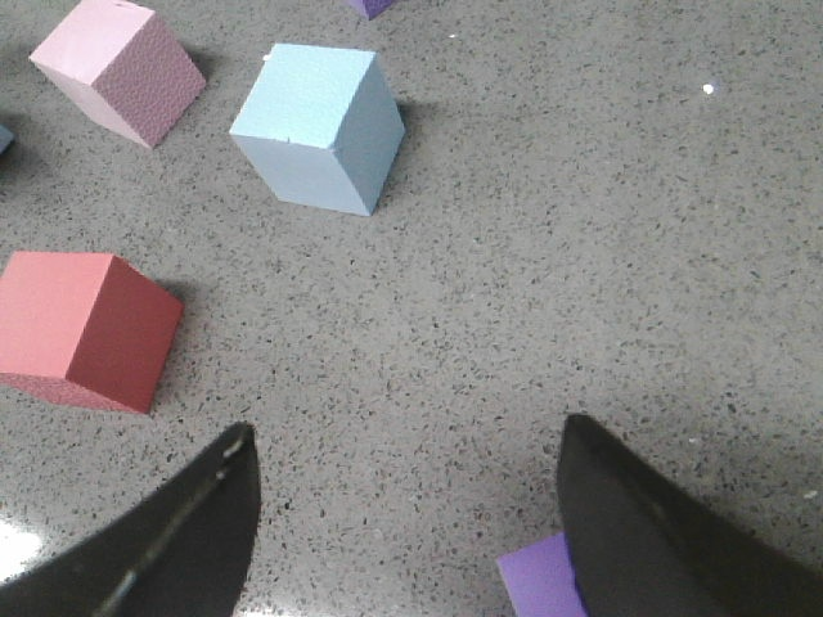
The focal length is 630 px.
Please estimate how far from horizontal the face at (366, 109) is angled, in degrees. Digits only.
90
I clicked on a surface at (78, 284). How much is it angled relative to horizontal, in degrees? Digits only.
0
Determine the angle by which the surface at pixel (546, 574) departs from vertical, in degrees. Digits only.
89
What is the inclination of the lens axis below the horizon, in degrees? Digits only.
62
